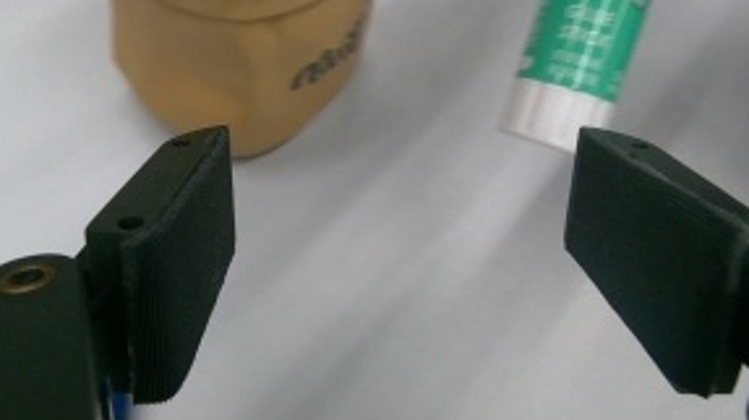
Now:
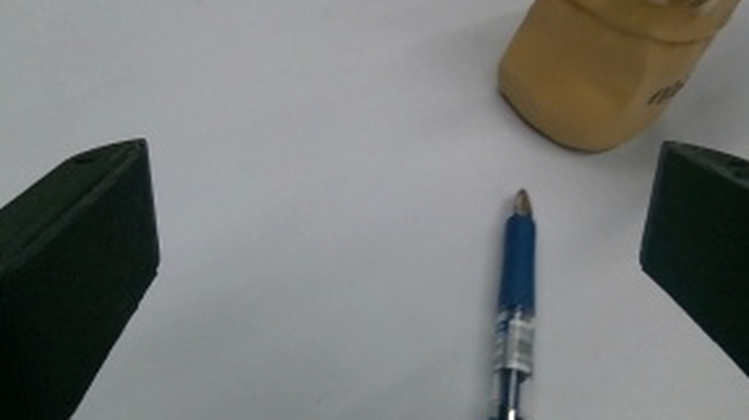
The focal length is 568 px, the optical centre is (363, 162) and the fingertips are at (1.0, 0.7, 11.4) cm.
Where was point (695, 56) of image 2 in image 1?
[349, 6]
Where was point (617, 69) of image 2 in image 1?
[219, 60]
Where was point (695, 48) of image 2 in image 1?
[328, 4]
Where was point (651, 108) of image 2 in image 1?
[304, 91]
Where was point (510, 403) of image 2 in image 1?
out of view
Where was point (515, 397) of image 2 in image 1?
out of view
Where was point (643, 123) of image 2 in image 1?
[307, 107]
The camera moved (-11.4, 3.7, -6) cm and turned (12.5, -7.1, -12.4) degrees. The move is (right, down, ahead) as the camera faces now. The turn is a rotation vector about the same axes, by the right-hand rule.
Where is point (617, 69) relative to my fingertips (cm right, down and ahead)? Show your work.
Match in image 1: (219, 60)
Lens distortion: small
Corrected for the turn = (219, 60) rotated by (-12.5, 7.1, 12.4) degrees = (305, 165)
Parallax in x = 305 - 617 = -312 px
Pixels from centre = 305 - 363 = -58 px
Depth = (focal length · move right - pixels from centre · move ahead) / parallax = (568 · (-11.4) - (-58) · (-6)) / (-312) = (-6475.2 - 348) / (-312) = -6823.2 / (-312) = 21.9 cm
Right of the camera = (x - centre x) · depth / focal length = (617 - 363) · 21.9 / 568 = 9.8 cm
Down from the camera = (y - centre y) · depth / focal length = (69 - 162) · 21.9 / 568 = -3.6 cm
Offset = (right, down, depth) - fingertips = (9.8, -3.6, 21.9) - (1.0, 0.7, 11.4) = (8.8, -4.3, 10.5) cm
Between the fingers? no
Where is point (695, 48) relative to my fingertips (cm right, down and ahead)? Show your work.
Match in image 1: (328, 4)
Lens distortion: small
Corrected for the turn = (328, 4) rotated by (-12.5, 7.1, 12.4) degrees = (419, 135)
Parallax in x = 419 - 695 = -276 px
Pixels from centre = 419 - 363 = 56 px
Depth = (focal length · move right - pixels from centre · move ahead) / parallax = (568 · (-11.4) - 56 · (-6)) / (-276) = (-6475.2 - (-336)) / (-276) = -6139.2 / (-276) = 22.2 cm
Right of the camera = (x - centre x) · depth / focal length = (695 - 363) · 22.2 / 568 = 13.0 cm
Down from the camera = (y - centre y) · depth / focal length = (48 - 162) · 22.2 / 568 = -4.5 cm
Offset = (right, down, depth) - fingertips = (13.0, -4.5, 22.2) - (1.0, 0.7, 11.4) = (12.0, -5.2, 10.8) cm
Between the fingers? no
